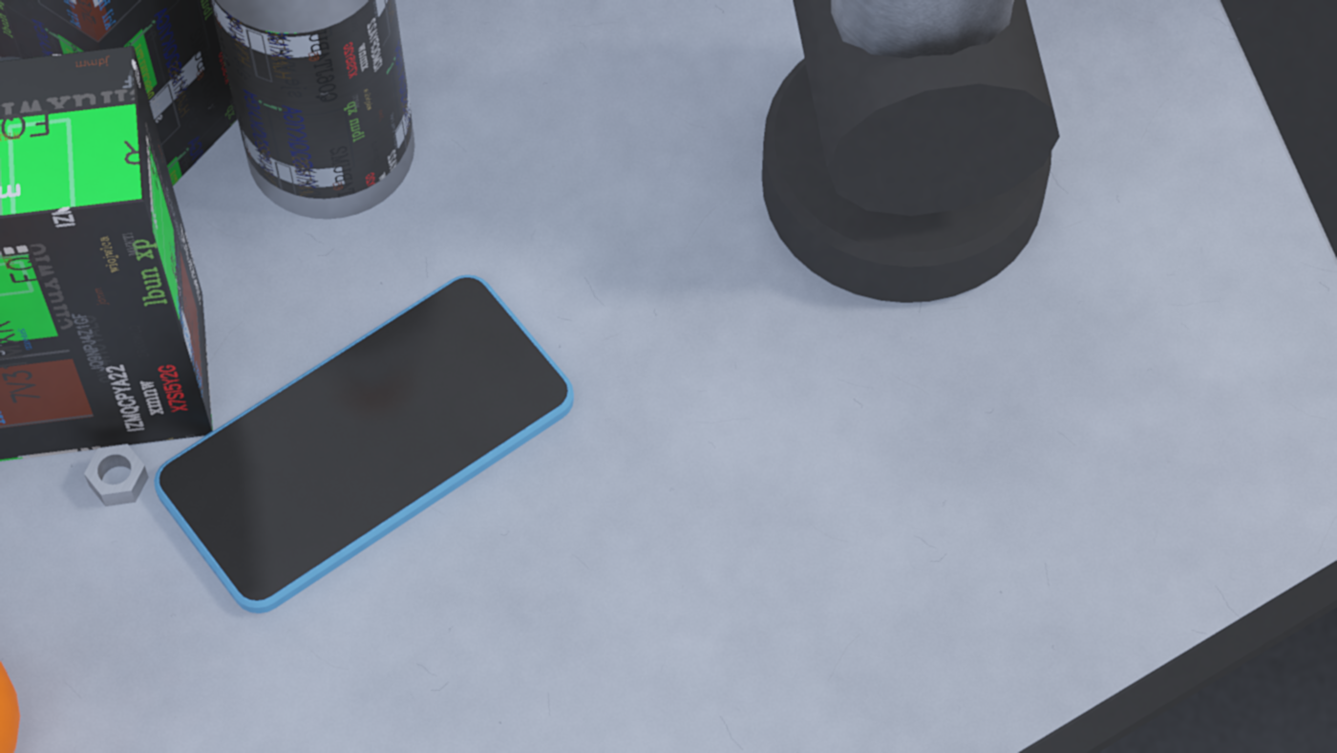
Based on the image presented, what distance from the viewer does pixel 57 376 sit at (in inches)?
41.44

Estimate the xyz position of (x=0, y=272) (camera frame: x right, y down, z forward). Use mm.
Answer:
(-223, -35, 987)

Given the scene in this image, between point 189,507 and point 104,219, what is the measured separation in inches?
6.03

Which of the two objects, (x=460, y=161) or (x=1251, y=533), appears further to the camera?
(x=460, y=161)

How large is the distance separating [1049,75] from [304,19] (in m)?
0.316

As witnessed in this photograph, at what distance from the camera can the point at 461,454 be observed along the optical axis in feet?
3.589

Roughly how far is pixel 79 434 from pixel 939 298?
1.071 ft

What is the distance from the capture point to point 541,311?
3.715ft

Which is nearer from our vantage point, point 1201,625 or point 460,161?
point 1201,625

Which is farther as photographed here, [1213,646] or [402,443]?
[402,443]

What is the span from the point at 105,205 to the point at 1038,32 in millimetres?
414

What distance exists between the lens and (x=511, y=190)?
1158 millimetres

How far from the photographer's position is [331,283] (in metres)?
1.138

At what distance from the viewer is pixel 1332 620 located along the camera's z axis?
57.5cm

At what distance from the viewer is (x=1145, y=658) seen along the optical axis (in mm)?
1064

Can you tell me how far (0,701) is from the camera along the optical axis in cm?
100.7

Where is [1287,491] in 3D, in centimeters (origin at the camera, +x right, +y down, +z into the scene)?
(22.9, 4.3, 109.6)

